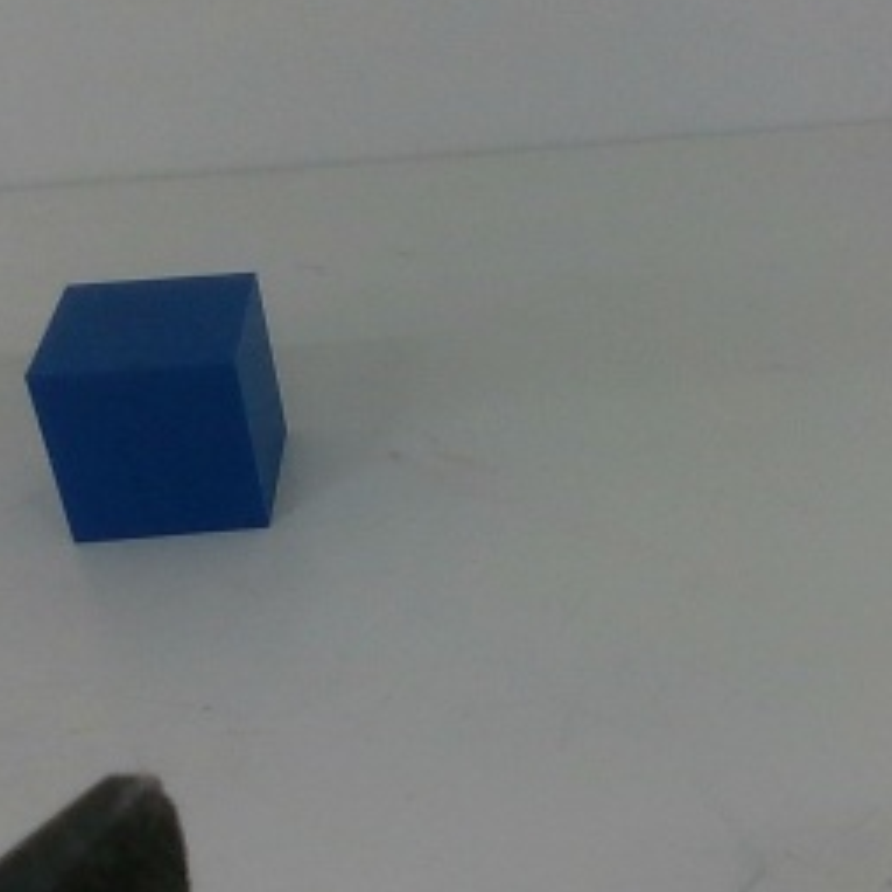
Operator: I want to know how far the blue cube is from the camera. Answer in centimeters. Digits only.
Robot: 39.1
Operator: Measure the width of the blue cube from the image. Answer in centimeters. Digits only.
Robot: 6.3
